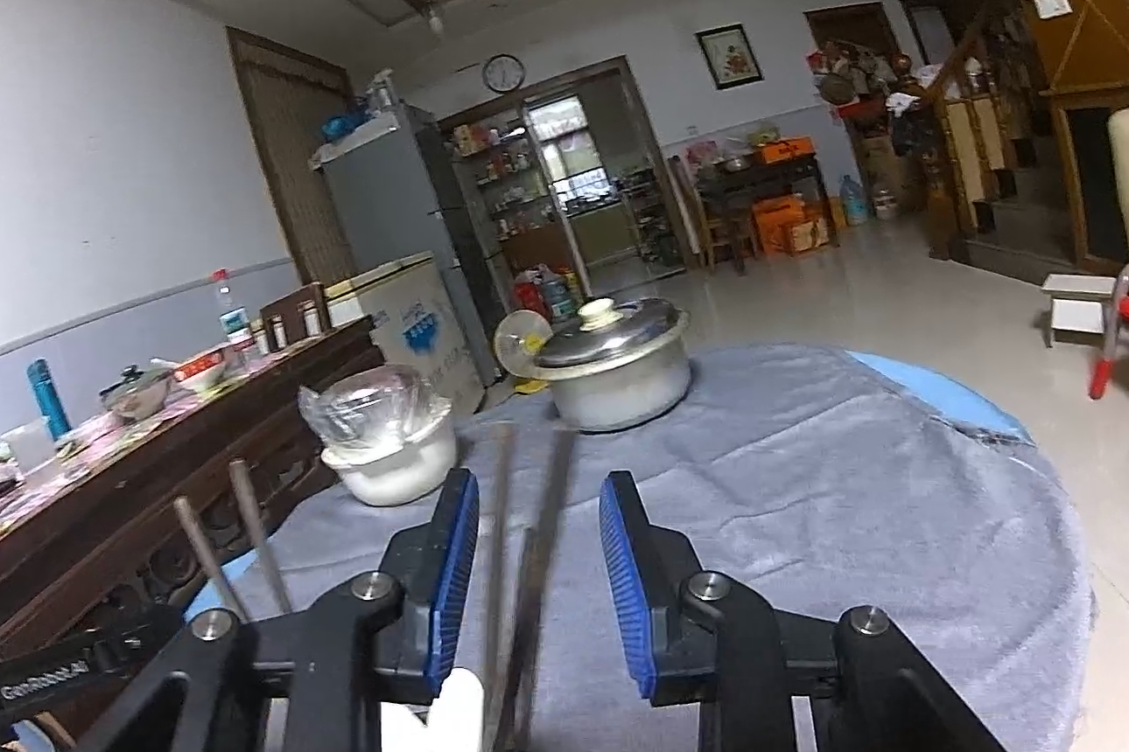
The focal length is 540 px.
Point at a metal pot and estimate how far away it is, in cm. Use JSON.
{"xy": [613, 367], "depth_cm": 58.9}
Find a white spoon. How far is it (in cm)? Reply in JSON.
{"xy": [458, 714], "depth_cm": 17.2}
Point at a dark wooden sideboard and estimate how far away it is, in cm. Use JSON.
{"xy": [108, 549], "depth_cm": 41.0}
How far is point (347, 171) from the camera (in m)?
3.013
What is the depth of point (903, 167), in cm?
361.5
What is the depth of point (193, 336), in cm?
176.8
